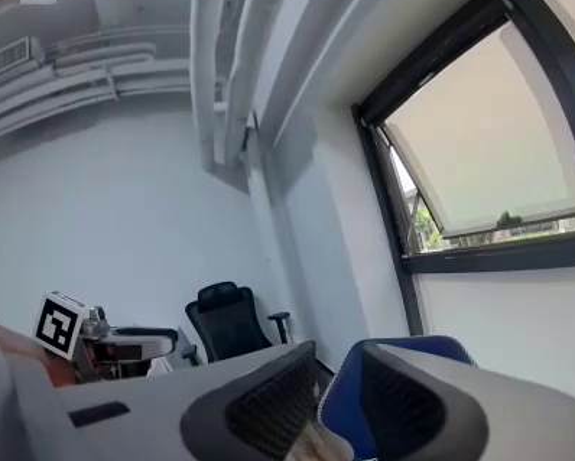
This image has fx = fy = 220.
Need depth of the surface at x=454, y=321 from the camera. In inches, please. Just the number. 30.2
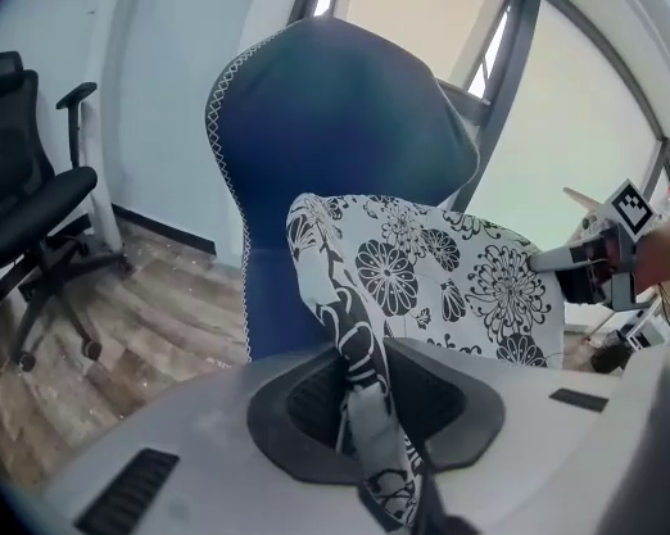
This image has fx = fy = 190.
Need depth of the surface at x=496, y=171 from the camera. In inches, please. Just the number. 25.4
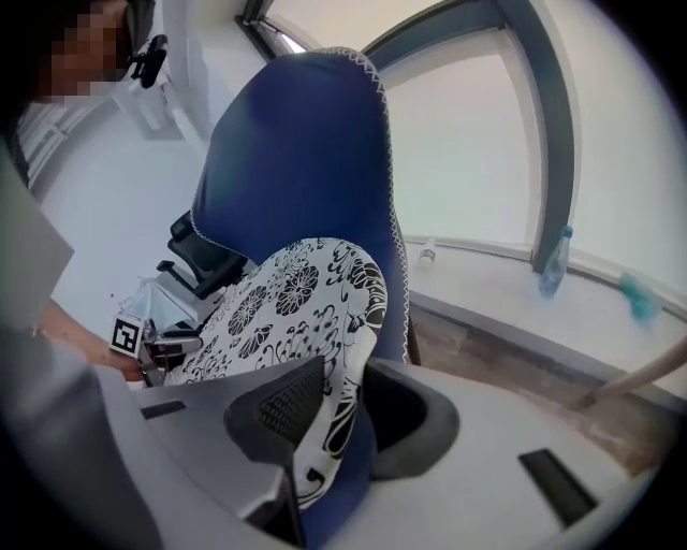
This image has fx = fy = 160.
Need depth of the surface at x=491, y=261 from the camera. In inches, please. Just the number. 18.6
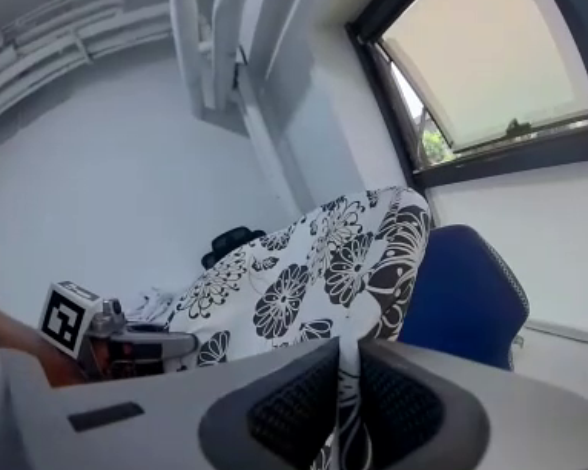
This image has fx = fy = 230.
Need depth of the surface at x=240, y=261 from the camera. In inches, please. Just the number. 12.7
